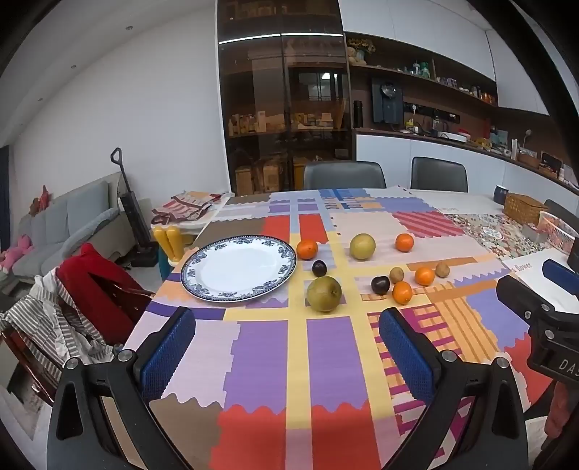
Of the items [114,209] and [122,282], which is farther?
[114,209]

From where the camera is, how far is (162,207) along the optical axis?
4.782ft

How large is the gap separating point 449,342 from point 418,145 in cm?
140.9

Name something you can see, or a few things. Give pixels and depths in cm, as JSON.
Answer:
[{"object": "plum", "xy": [319, 268], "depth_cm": 36.4}, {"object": "plate", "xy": [203, 286], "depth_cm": 35.0}, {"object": "pear", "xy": [324, 294], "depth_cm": 27.9}]

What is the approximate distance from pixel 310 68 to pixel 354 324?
1.515 metres

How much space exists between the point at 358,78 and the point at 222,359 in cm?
191.3

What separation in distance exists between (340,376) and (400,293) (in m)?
0.150

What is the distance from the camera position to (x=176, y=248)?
1.299m

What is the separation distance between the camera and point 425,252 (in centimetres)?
40.9

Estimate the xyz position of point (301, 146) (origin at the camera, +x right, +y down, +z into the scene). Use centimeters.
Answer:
(9.9, -66.0, 137.3)

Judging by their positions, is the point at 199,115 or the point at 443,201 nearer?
the point at 443,201

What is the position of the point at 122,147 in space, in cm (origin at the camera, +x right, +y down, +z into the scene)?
(-152.8, -91.5, 149.7)

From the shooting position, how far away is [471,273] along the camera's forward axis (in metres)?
0.326

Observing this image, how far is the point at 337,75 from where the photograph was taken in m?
1.134

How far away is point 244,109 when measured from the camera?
1.284m

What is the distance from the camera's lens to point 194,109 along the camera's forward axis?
4.651 ft

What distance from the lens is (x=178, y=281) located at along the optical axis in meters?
0.372

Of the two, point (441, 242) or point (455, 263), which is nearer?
point (455, 263)
